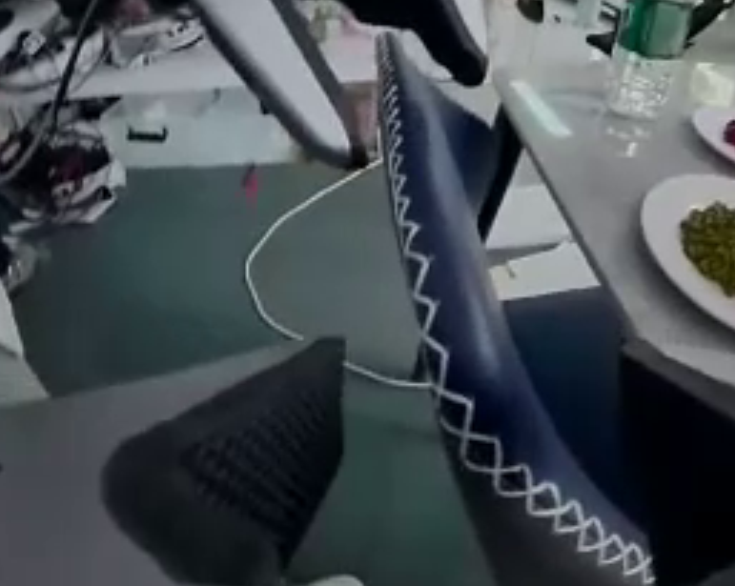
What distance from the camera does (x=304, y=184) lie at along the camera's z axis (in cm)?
150.5

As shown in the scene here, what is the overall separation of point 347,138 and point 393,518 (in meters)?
0.85

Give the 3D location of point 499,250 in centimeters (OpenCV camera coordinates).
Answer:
(38.7, -11.5, 125.8)

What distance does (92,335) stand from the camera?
3.741ft

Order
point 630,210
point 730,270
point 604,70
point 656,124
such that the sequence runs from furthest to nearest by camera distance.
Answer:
1. point 604,70
2. point 656,124
3. point 630,210
4. point 730,270

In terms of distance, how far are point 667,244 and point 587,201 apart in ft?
0.21

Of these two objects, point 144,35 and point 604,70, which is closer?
point 604,70

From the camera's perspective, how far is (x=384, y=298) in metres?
1.18

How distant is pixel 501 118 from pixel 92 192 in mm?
1478

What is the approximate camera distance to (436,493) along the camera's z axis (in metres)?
0.87

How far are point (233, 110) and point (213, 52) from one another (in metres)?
0.23

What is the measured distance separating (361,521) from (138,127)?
4.696ft

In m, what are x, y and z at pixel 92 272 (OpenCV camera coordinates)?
(-0.813, -0.013, 1.266)

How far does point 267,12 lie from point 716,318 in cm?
25.3

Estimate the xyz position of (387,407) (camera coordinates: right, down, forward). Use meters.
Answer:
(0.039, 0.249, 0.990)

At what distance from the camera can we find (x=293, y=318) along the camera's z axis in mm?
1157

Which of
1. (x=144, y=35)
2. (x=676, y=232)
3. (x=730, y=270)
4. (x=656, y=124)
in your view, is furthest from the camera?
(x=144, y=35)

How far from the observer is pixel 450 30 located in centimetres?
14.8

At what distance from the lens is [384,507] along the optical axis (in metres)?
0.86

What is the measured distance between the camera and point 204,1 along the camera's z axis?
0.12 metres

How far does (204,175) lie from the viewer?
1.54m

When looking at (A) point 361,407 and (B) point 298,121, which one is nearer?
(B) point 298,121
